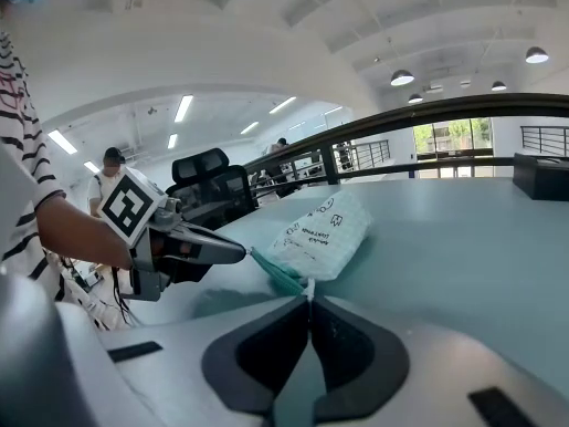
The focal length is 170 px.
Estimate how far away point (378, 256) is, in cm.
22.9
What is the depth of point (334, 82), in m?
3.566
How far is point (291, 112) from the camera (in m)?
5.005
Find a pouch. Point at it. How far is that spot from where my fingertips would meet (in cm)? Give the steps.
Where the fingertips would meet: pixel (299, 292), depth ~ 10.7 cm
Pouch: pixel (324, 231), depth ~ 22.2 cm
Ahead = object depth - fingertip depth = 22.2 - 10.7 = 11.5 cm
Right of the fingertips ~ 2.6 cm
Down from the fingertips ~ -2.9 cm
Total distance = sqrt(ahead**2 + right**2 + down**2) = sqrt(11.5**2 + 2.6**2 + (-2.9)**2) = 12.1 cm
